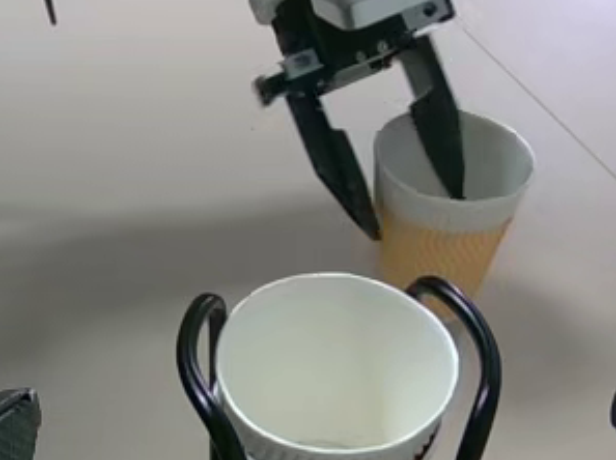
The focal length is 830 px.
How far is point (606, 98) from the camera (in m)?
0.551
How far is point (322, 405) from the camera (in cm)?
28.3
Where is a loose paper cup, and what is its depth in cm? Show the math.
Location: (451, 216)
Edge pixels: (374, 203), (519, 203)
Span in the image = 519 - 374 = 145 px
Real span ~ 6.3 cm
Depth = focal length * real span / span in the image = 830 * 6.3 / 145 = 36.1 cm
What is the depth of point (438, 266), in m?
0.372
